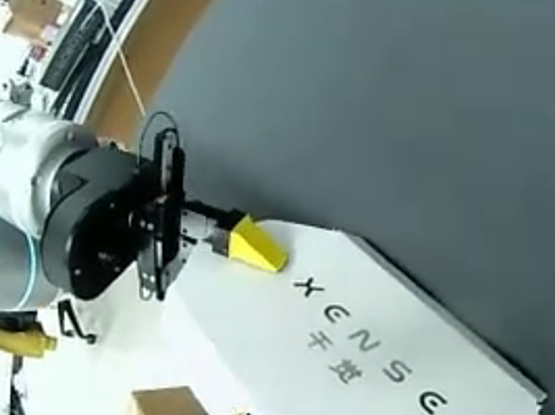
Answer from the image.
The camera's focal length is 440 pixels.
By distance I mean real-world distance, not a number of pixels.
Query: Tell me how far it is between the spot at (325, 102) and the spot at (165, 277). No need to be exact.
Result: Straight-line distance, the spot at (325, 102) to the spot at (165, 277): 23 cm.
Query: More than 51 cm between the camera and the spot at (161, 403)? True or false?
Result: True
Query: At what distance from the camera does the spot at (427, 94) appear? No need to be exact.
Result: In this image, the depth of the spot at (427, 94) is roughly 35 cm.
